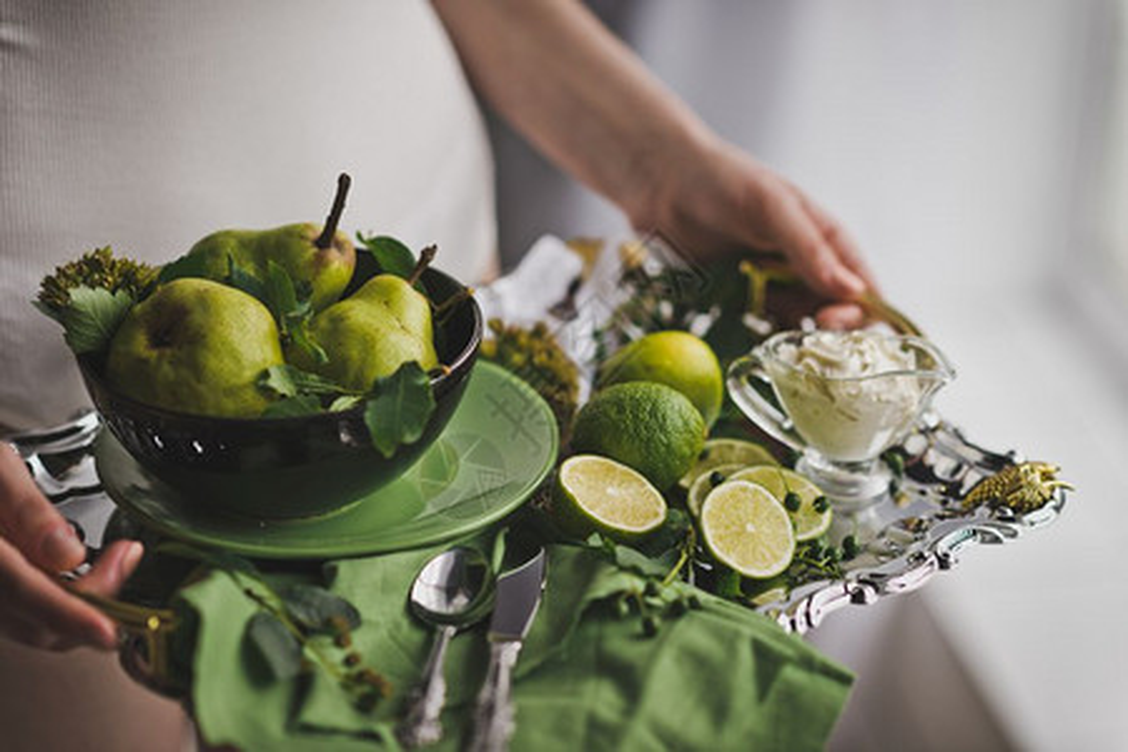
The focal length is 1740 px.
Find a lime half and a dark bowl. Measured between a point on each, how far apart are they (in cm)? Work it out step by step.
Lime half: pixel (607, 500), depth ≈ 79.2 cm
Dark bowl: pixel (289, 444), depth ≈ 71.8 cm
Gap across the image ≈ 13.6 cm
Depth gap = 79.2 - 71.8 = 7.4 cm
Total distance = √(gap across the image² + depth gap²) = √(13.6² + 7.4²) = 15.5 cm
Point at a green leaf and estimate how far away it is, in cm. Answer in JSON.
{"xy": [292, 309], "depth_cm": 75.4}
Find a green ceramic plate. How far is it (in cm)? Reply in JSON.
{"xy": [392, 512], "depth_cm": 77.8}
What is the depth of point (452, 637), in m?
0.725
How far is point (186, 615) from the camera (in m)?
0.692
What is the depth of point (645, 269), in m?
1.031
